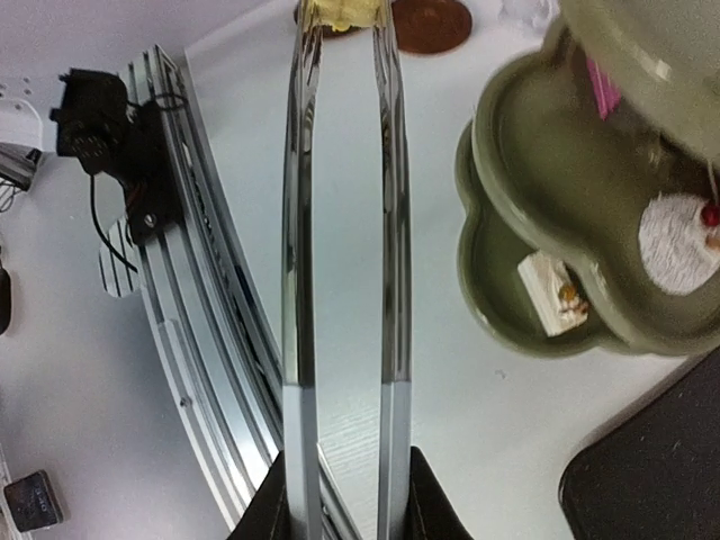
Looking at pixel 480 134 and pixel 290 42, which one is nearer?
pixel 480 134

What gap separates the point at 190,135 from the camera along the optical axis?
0.42 m

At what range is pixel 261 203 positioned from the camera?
1.254 feet

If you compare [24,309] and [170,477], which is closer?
[170,477]

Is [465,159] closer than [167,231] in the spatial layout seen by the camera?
Yes

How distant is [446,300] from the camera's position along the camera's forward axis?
0.32 metres

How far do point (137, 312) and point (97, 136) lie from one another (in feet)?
0.63

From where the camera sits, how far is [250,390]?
33.2 centimetres

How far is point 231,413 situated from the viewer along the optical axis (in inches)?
13.03

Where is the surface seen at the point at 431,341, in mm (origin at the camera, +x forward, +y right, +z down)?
(320, 67, 60)

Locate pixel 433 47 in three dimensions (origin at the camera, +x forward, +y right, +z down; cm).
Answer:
(37.4, 9.0, -24.7)

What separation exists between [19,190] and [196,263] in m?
0.44

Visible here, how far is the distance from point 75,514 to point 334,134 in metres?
0.58

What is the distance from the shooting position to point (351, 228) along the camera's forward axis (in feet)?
1.17

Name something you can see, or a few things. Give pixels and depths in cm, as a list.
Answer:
- metal rail (191, 281): 36.8 cm
- white square cake (554, 290): 26.9 cm

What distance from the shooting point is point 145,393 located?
35.7 cm

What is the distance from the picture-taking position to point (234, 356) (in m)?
0.34

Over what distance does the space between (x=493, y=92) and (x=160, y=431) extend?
417 millimetres
